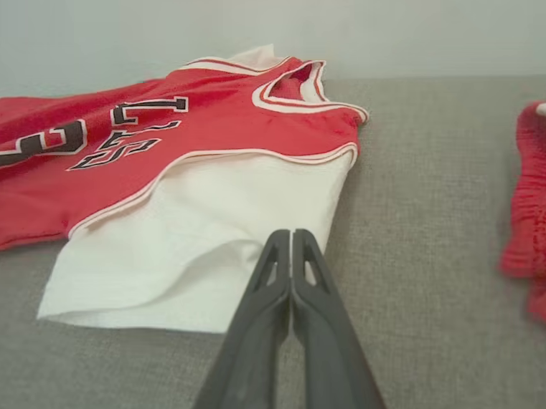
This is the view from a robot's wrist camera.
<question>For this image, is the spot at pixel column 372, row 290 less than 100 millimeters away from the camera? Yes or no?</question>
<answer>No.</answer>
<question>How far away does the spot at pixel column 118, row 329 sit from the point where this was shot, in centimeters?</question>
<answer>16.2 centimeters from the camera.</answer>
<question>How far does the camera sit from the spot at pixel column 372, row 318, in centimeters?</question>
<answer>14.0 centimeters, roughly.</answer>
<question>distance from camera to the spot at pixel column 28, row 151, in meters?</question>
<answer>About 0.272 meters.</answer>
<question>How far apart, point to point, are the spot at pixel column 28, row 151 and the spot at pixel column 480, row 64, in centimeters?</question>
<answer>46.8 centimeters</answer>
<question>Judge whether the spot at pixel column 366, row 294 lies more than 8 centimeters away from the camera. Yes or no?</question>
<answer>Yes.</answer>
